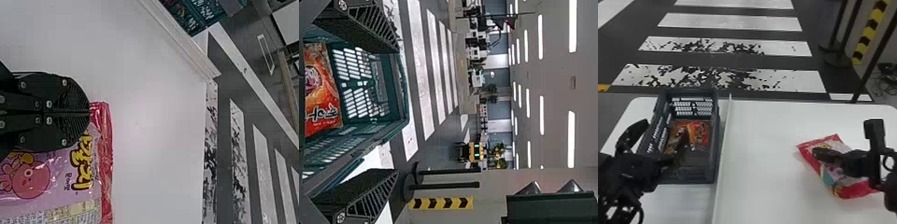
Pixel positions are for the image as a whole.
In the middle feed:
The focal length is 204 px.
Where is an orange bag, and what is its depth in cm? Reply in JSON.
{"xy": [320, 91], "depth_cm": 34.5}
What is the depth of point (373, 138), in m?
0.359
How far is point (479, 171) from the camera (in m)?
2.817
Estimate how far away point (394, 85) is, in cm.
43.8
